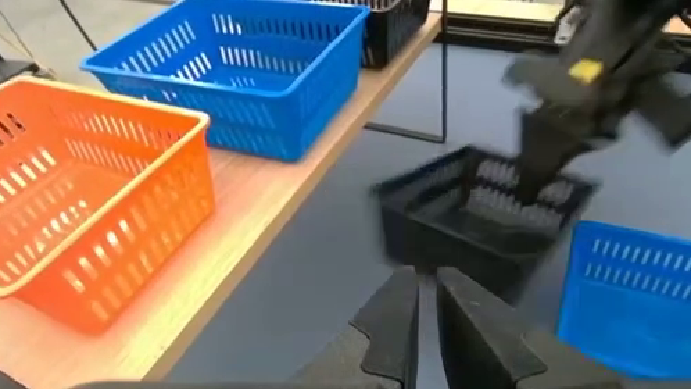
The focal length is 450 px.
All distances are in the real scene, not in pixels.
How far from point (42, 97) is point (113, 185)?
6.3cm

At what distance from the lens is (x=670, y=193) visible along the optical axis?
1.324 ft

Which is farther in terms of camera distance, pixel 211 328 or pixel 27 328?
pixel 211 328

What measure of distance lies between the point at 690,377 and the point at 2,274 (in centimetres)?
43.5

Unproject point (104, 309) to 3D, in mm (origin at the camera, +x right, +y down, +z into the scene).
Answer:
(-106, 51, 206)

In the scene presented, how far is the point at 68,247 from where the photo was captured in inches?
7.07

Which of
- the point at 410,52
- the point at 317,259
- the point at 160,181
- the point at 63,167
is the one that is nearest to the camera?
the point at 160,181

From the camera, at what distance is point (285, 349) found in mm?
356

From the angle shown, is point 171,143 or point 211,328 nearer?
point 171,143

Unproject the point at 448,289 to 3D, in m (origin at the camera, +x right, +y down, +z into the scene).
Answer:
(0.021, 0.019, 0.087)

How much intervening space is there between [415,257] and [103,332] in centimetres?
23.4

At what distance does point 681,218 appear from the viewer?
1.248 ft

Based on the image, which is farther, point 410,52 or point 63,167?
point 410,52

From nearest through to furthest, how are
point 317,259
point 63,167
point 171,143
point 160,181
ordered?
1. point 160,181
2. point 171,143
3. point 63,167
4. point 317,259

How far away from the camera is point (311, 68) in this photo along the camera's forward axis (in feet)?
0.797

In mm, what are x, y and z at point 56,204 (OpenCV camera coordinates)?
(-177, 7, 291)

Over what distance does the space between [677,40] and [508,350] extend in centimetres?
69.0

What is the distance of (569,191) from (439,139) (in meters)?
0.183

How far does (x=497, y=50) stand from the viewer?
0.642 m

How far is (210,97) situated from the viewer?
0.256 meters

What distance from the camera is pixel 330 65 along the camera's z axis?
265 mm

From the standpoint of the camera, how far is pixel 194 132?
8.65 inches
